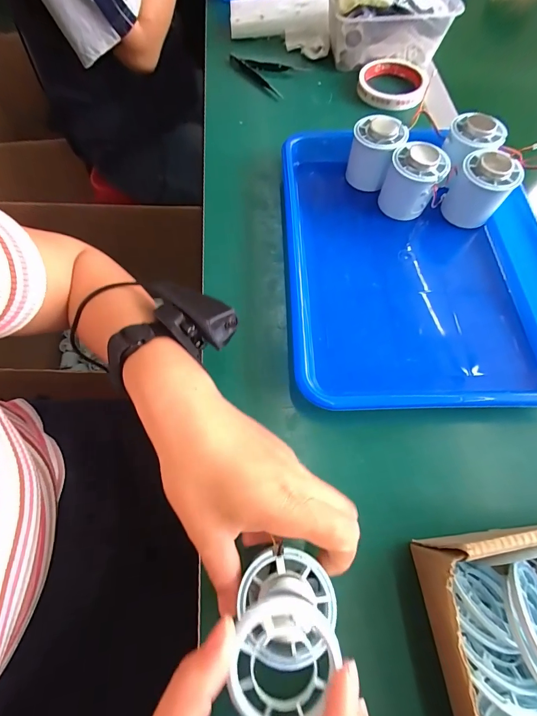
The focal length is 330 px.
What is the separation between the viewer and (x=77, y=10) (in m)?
0.474

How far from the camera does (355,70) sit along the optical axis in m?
0.486

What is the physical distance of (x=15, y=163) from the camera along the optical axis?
86.8 cm

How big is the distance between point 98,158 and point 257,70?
0.537 meters

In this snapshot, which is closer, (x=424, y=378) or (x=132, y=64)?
(x=424, y=378)

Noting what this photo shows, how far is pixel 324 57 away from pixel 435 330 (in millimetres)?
460

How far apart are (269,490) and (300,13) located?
0.674 m

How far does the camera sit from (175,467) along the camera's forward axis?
18.6cm

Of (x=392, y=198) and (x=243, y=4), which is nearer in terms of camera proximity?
(x=392, y=198)

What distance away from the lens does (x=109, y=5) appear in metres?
0.479

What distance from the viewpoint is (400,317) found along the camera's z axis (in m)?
0.318

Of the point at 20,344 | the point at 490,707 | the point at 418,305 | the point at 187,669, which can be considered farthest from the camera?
the point at 20,344

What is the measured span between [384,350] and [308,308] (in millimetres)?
80

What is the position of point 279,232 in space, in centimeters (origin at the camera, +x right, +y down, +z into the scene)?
(1.3, -13.8, 36.8)

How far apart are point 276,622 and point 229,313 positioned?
18.4 cm

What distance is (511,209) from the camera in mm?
347

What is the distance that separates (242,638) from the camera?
165 mm

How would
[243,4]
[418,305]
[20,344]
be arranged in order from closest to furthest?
[418,305], [243,4], [20,344]

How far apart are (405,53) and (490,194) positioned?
1.009ft

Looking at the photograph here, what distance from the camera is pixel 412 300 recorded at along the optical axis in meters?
0.329

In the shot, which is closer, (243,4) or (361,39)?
(361,39)

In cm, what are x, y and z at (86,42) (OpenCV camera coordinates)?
(-27.3, -47.4, 49.7)

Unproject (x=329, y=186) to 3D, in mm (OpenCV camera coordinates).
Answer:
(75, -211, 414)
